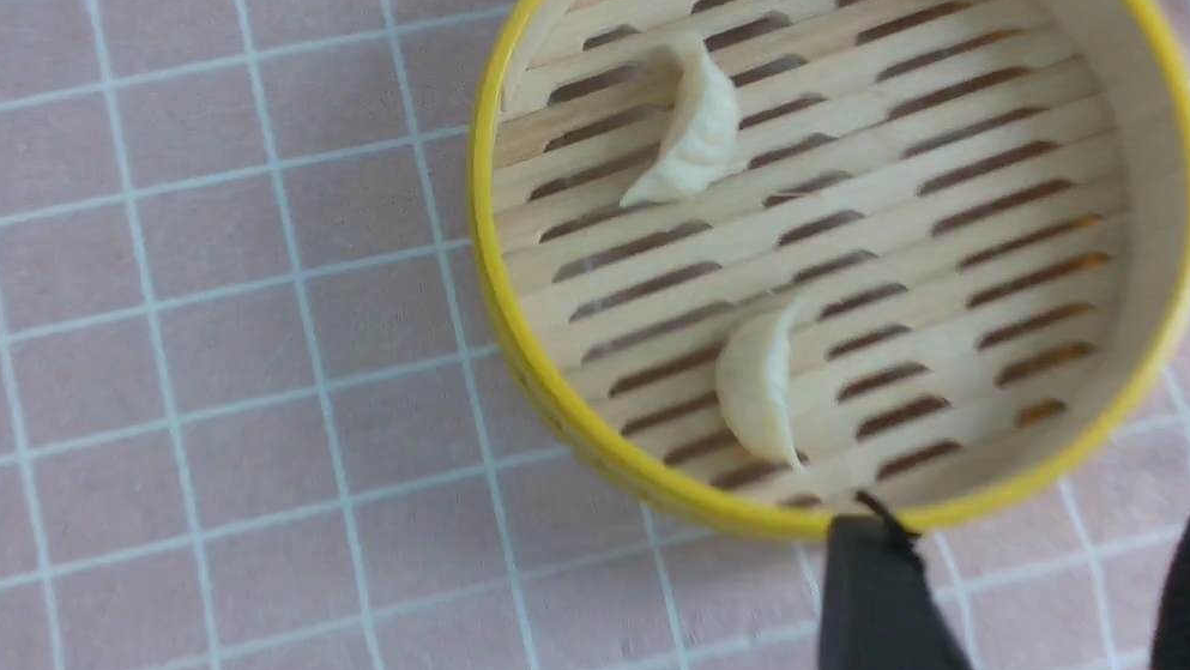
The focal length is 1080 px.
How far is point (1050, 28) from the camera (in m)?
0.35
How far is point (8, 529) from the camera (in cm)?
34.8
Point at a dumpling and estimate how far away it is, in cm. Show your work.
Pixel: (755, 355)
Edge pixels: (758, 456), (759, 314)
Apparent size = sqrt((759 - 758)^2 + (456 - 314)^2) = 142 px
Actual size ≈ 4.4 cm
Distance = focal length * actual size / apparent size = 1080 * 4.4 / 142 = 33.5 cm
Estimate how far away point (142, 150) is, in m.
0.36
